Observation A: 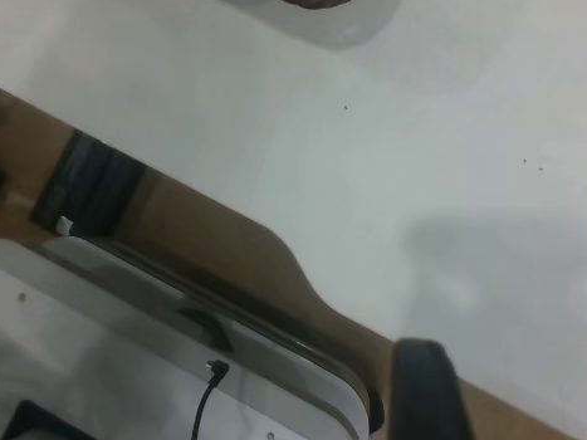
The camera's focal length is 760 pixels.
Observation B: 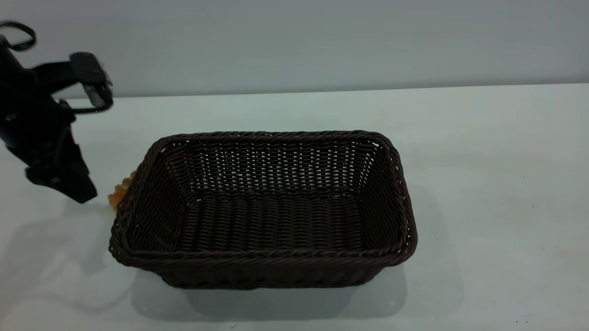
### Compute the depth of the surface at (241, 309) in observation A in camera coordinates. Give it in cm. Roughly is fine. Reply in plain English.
I'd say 132 centimetres.

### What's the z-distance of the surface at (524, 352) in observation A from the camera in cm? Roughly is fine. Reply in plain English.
The depth is 44 centimetres.

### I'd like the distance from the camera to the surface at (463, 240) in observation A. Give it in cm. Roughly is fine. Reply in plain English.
Maybe 44 centimetres.

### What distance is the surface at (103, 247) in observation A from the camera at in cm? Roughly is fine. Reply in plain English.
About 104 centimetres.

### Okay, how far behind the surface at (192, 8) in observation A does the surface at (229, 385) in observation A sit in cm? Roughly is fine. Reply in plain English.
My estimate is 31 centimetres.

